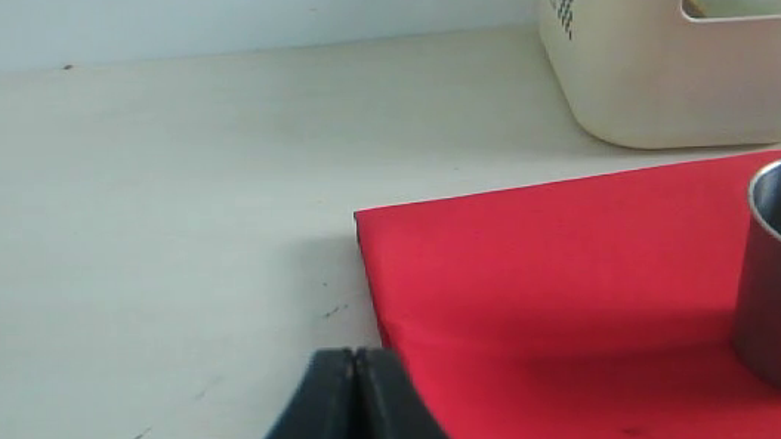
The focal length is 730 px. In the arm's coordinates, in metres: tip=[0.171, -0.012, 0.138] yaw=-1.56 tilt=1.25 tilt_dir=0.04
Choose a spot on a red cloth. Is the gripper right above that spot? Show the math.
Red cloth: at (555, 315)
Spot straight below the gripper: below the image
Offset right in the image ~ 0.082 m
Offset up in the image ~ 0.165 m
Image right, in the arm's axes = (cos(yaw), sin(yaw)) = (cos(-1.56), sin(-1.56)) = (0.011, -1.000)
Image up, in the arm's axes = (-sin(yaw), cos(yaw)) = (1.000, 0.011)
Move = offset right * image right + offset up * image up = 0.082 * (0.011, -1.000) + 0.165 * (1.000, 0.011) = (0.166, -0.080) m
Goal = tip + move = (0.171, -0.012) + (0.166, -0.080) = (0.337, -0.092) m
Distance to move = sqrt(0.166**2 + (-0.080)**2) = 0.184 m
Lined up (within 0.02 m)? 0.184 >= 0.02, so no
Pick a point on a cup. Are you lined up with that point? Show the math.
Cup: at (778, 333)
Spot straight below the gripper: below the image
Offset right in the image ~ 0.156 m
Offset up in the image ~ 0.122 m
Image right, in the arm's axes = (cos(yaw), sin(yaw)) = (cos(-1.56), sin(-1.56)) = (0.011, -1.000)
Image up, in the arm's axes = (-sin(yaw), cos(yaw)) = (1.000, 0.011)
Move = offset right * image right + offset up * image up = 0.156 * (0.011, -1.000) + 0.122 * (1.000, 0.011) = (0.124, -0.155) m
Goal = tip + move = (0.171, -0.012) + (0.124, -0.155) = (0.295, -0.167) m
Distance to move = sqrt(0.124**2 + (-0.155)**2) = 0.198 m
Lined up (within 0.02 m)? 0.198 >= 0.02, so no
